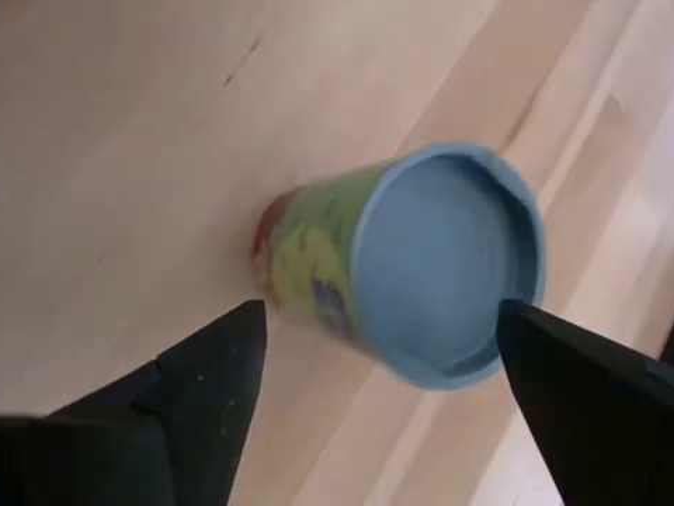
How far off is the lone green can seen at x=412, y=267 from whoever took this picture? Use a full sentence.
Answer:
The photo places the lone green can seen at x=412, y=267 at a depth of 0.119 metres.
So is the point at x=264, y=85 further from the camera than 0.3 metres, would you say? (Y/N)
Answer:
N
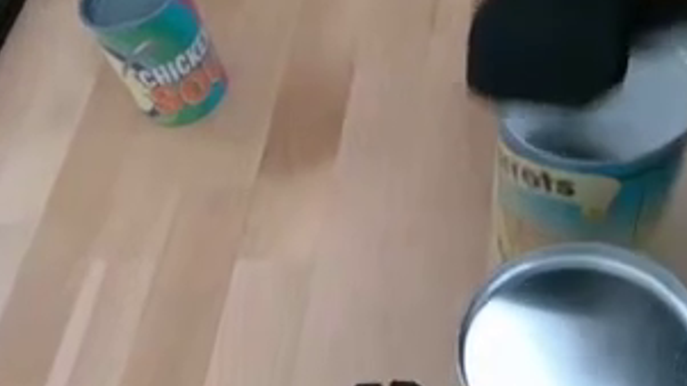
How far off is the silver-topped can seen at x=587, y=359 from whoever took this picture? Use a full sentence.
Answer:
The photo places the silver-topped can seen at x=587, y=359 at a depth of 0.203 metres.
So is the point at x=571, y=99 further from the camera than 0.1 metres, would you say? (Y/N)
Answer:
Y
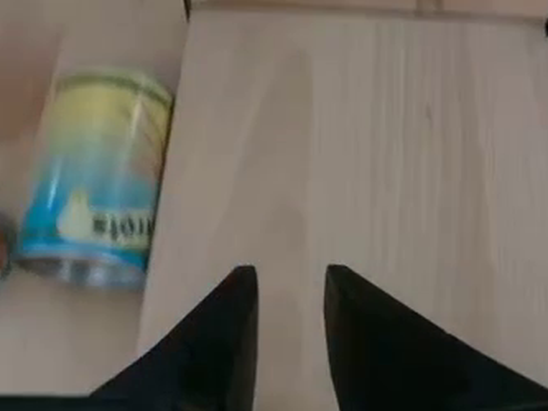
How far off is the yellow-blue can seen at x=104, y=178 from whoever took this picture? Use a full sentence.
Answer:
The photo places the yellow-blue can seen at x=104, y=178 at a depth of 0.241 metres.
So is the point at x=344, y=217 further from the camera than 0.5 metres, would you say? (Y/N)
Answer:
N
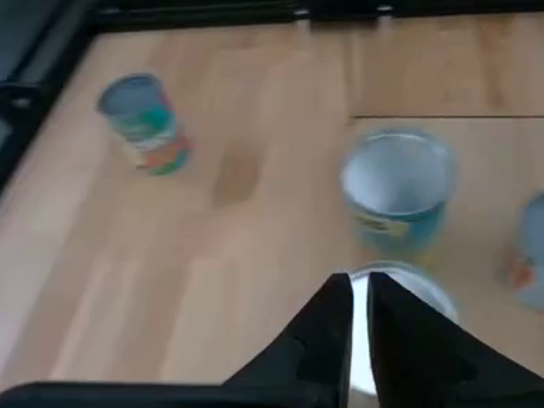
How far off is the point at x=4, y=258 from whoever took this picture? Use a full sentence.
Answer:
The photo places the point at x=4, y=258 at a depth of 0.477 metres.
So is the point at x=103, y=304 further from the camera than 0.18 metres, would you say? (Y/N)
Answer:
Y
